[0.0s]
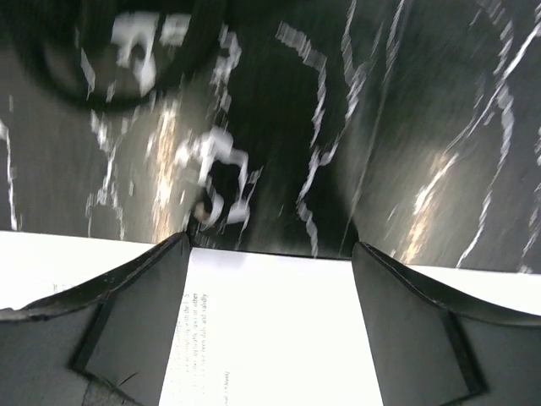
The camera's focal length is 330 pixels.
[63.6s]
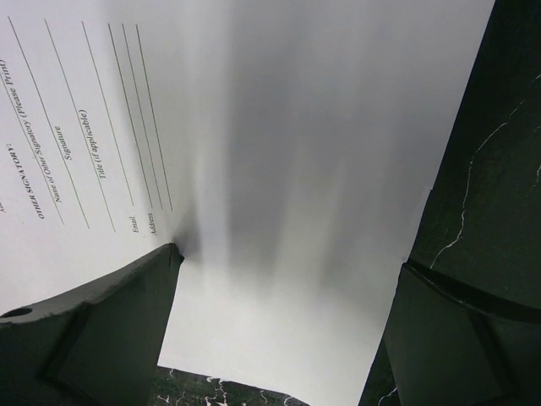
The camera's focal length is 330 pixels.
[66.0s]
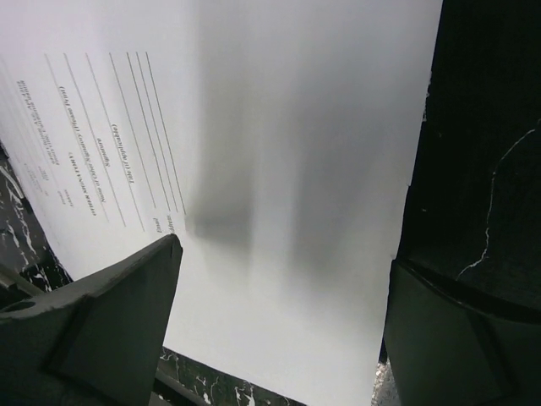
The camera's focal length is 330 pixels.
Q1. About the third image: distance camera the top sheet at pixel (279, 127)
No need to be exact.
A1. about 13 cm

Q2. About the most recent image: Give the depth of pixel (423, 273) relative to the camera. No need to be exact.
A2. about 10 cm

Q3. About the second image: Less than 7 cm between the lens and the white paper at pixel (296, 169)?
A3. no

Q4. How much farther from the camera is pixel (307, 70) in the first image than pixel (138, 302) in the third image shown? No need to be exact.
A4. 2 cm

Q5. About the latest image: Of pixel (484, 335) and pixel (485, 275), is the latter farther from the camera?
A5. yes

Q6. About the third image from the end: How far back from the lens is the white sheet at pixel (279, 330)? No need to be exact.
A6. about 17 cm

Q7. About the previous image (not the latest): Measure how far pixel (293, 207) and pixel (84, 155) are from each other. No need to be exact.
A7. about 9 cm

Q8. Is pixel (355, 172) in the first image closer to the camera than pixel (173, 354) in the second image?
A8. yes

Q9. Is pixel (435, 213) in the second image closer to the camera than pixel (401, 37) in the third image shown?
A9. no

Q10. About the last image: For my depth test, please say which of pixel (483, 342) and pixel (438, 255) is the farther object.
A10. pixel (438, 255)

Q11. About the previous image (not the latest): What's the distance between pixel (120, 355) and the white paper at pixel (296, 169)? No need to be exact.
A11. about 9 cm

